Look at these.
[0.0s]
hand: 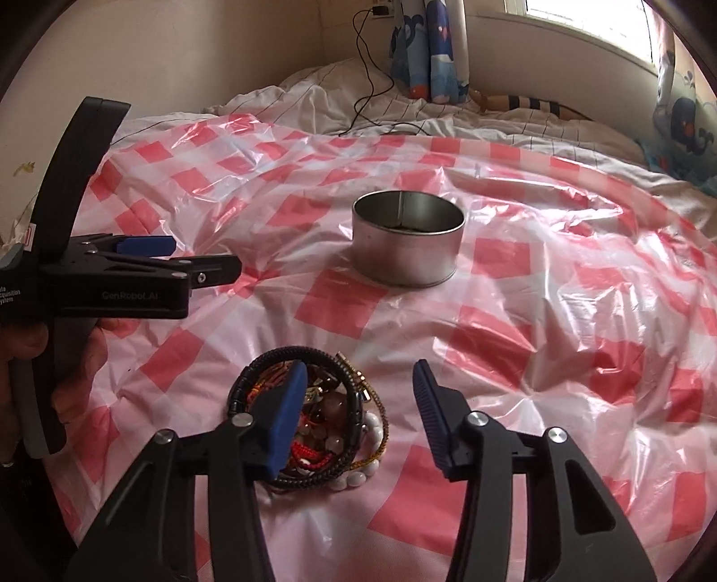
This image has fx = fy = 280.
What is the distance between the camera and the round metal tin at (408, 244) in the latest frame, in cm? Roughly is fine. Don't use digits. Twenty centimetres.
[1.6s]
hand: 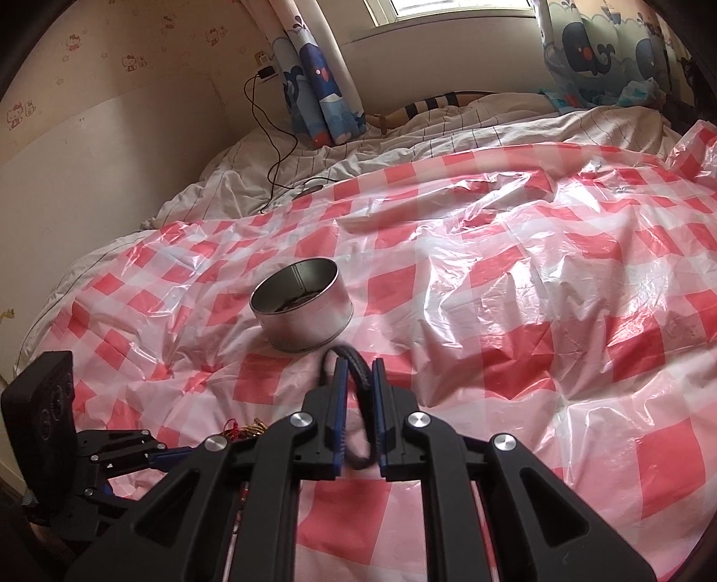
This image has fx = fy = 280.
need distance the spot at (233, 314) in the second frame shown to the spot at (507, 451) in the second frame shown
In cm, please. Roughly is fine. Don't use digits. Thirty-five centimetres.
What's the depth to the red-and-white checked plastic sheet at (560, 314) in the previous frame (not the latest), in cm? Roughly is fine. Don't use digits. Sixteen centimetres.
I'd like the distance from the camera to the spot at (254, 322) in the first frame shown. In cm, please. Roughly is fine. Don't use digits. Twenty-one centimetres.
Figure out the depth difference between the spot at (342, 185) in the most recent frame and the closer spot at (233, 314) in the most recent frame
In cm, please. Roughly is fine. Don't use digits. Nineteen centimetres.
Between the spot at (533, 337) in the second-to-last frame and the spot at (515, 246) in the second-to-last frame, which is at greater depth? The spot at (515, 246) in the second-to-last frame.
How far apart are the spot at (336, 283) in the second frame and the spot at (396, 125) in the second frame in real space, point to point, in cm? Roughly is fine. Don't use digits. Seventy-seven centimetres.
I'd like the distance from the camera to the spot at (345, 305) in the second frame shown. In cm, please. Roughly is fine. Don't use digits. Twenty-eight centimetres.
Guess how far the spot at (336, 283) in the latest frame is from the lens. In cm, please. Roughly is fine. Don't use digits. Twenty-six centimetres.
